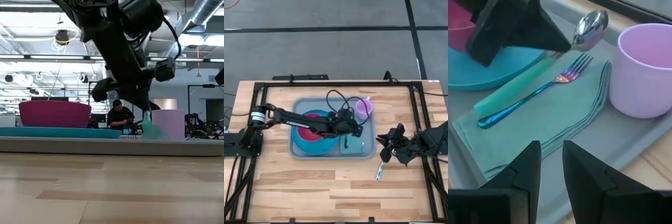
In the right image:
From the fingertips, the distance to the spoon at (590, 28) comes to 0.179 metres.
